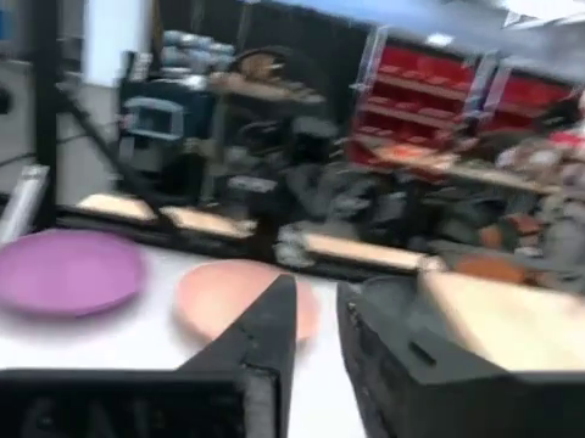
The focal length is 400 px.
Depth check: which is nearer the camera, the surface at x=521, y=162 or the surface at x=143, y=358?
I'd say the surface at x=143, y=358.
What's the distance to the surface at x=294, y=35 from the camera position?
It's about 3.98m away.
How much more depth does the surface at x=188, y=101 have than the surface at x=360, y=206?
by 1.90m
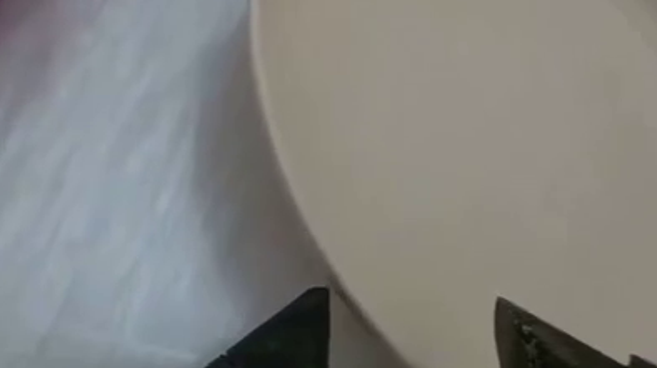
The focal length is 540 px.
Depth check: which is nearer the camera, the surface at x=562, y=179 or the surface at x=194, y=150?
I'd say the surface at x=194, y=150.
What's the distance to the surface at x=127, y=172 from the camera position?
It's about 0.13m away.
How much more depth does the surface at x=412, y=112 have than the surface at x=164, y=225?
by 0.04m
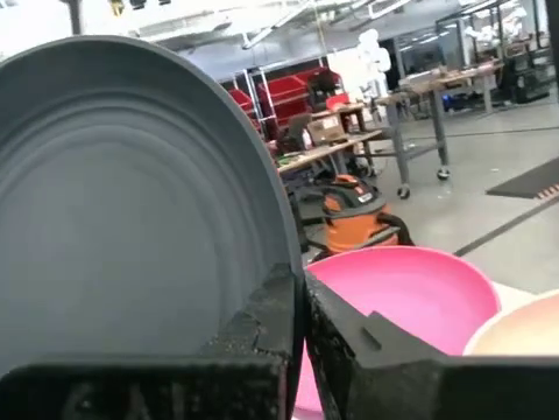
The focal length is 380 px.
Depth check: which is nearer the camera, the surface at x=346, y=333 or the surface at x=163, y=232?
I'd say the surface at x=346, y=333.
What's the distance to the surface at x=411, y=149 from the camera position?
It's about 3.55m away.
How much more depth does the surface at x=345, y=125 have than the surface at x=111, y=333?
by 3.60m
